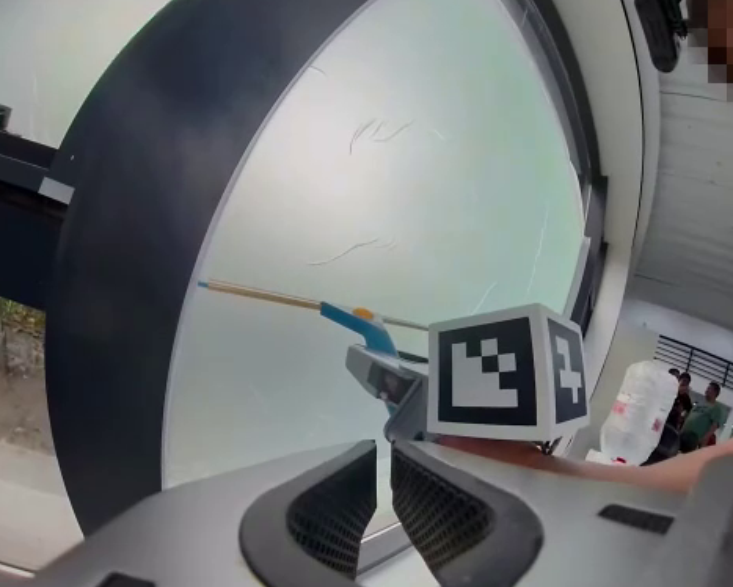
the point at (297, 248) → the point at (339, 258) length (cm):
5.4
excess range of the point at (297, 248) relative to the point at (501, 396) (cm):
16.4
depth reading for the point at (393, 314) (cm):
35.9
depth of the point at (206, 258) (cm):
20.9
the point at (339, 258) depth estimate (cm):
29.2
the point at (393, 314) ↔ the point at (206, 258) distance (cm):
25.5
